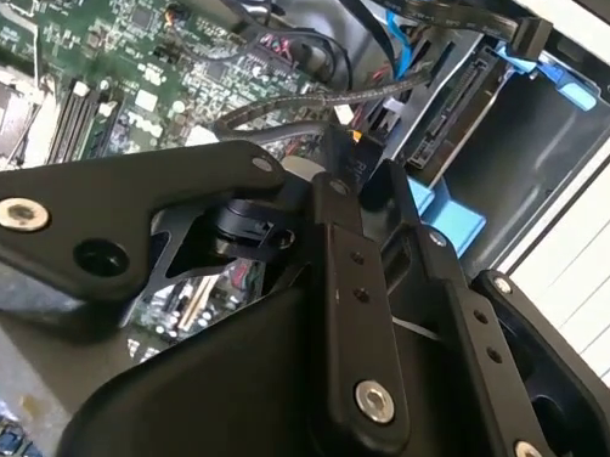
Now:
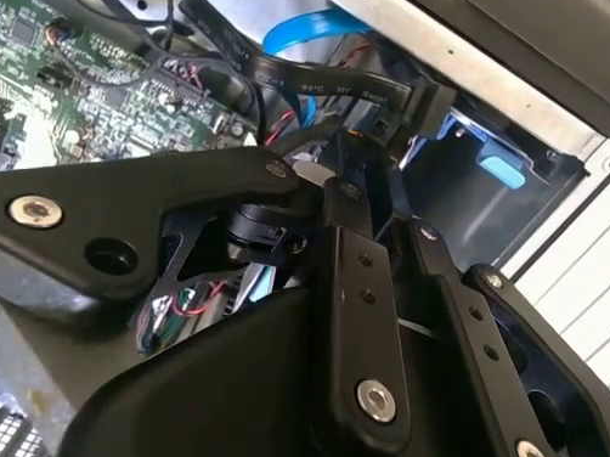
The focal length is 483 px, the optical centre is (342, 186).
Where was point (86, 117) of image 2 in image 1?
[189, 90]
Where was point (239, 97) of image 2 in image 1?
[320, 68]
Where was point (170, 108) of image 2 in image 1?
[265, 79]
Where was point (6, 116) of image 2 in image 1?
[123, 90]
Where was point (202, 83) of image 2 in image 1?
[292, 55]
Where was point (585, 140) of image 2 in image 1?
out of view
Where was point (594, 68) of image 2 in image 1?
out of view
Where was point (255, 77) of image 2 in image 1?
[411, 15]
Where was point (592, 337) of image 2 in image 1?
out of view
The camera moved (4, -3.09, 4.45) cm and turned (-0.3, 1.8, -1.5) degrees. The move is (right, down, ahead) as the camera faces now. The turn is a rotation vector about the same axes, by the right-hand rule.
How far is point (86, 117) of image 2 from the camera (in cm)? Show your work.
Same point in image 1: (189, 90)
Lens distortion: small
Without the rotation = (189, 90) rotated by (0.3, -1.8, 1.5) degrees = (175, 82)
Disparity in x = 175 - 86 = 89 px
Pixels from centre = 175 - 342 = -167 px
Depth = (focal length · move right - pixels from centre · move ahead) / disparity = (483 · 4 - (-167) · 4.45) / 89 = (1932 - (-743.15)) / 89 = 2675.15 / 89 = 30.1 cm
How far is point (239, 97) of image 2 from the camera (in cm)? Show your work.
Same point in image 1: (320, 68)
Lens distortion: small
Without the rotation = (320, 68) rotated by (0.3, -1.8, 1.5) degrees = (308, 64)
Disparity in x = 308 - 239 = 69 px
Pixels from centre = 308 - 342 = -34 px
Depth = (focal length · move right - pixels from centre · move ahead) / disparity = (483 · 4 - (-34) · 4.45) / 69 = (1932 - (-151.3)) / 69 = 2083.3 / 69 = 30.2 cm
